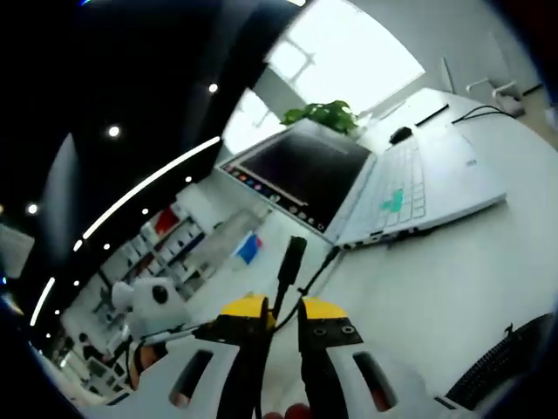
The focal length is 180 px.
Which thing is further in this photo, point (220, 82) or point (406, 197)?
point (220, 82)

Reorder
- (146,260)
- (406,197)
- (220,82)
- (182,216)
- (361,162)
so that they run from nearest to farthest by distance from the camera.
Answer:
(406,197)
(361,162)
(220,82)
(146,260)
(182,216)

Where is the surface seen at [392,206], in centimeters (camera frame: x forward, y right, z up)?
(22.3, 14.9, 0.6)

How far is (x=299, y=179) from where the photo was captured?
0.332m

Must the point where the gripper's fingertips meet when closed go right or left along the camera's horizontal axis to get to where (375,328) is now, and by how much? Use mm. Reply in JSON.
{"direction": "right", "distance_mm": 68}

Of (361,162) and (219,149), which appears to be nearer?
(361,162)

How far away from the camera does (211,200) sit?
5.134 metres

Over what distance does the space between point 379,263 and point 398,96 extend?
2582 millimetres

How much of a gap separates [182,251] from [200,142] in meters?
2.766

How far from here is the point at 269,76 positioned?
2.582m

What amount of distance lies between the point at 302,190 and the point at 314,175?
2.05 inches

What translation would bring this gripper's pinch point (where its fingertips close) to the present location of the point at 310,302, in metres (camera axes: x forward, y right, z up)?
(-0.029, 0.004, 0.002)

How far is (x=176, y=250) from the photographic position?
12.827ft

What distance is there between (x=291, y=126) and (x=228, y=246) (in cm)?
76.5

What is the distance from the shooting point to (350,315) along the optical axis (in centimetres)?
15.7

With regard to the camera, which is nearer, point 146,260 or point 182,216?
point 146,260

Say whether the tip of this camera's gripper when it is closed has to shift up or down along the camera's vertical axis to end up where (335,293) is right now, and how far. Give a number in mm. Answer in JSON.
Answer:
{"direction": "down", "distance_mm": 45}

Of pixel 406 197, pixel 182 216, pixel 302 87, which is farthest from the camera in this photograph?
pixel 182 216

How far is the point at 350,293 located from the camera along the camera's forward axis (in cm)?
18.4

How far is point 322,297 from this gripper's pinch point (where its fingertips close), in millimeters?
109

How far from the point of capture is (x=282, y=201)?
29.1 cm

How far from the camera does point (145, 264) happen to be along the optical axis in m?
3.211

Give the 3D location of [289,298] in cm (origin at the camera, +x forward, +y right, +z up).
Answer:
(26.0, 0.9, -13.3)

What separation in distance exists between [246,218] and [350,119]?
2.690 ft

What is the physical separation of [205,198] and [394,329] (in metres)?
5.493

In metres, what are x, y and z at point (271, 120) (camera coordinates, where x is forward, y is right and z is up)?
(3.176, -0.230, 1.703)

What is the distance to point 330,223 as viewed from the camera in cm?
27.8
